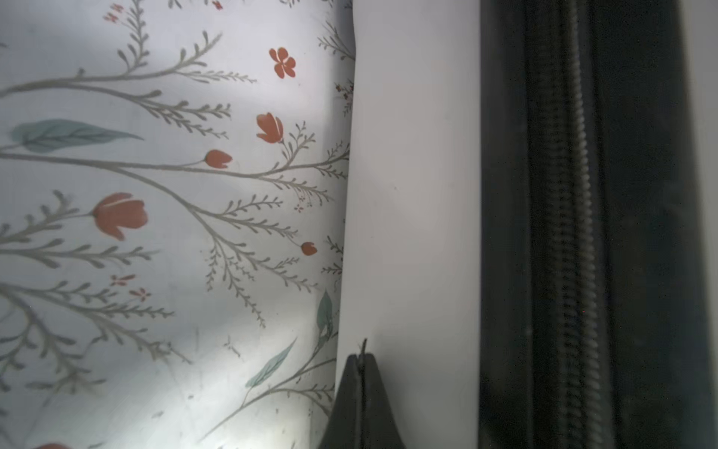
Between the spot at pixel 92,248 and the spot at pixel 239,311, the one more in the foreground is the spot at pixel 92,248.
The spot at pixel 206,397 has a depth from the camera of one hundred seven millimetres.
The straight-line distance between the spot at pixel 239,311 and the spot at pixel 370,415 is eighty millimetres.
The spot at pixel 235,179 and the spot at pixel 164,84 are forty-five millimetres apart.
